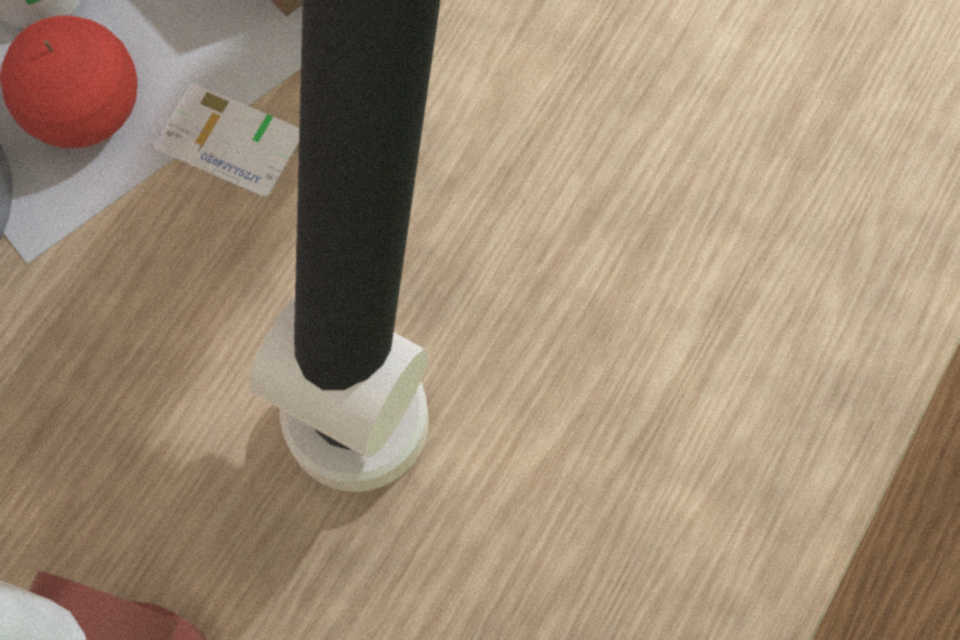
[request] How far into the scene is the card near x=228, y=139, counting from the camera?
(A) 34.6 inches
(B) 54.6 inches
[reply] A
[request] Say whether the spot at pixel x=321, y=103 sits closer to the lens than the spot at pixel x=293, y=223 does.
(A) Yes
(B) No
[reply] A
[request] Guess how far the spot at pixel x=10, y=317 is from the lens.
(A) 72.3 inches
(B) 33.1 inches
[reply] B
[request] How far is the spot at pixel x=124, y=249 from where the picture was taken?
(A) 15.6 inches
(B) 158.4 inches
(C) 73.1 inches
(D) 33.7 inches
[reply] D
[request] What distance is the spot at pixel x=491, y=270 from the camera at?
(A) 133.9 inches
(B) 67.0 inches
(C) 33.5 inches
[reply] C
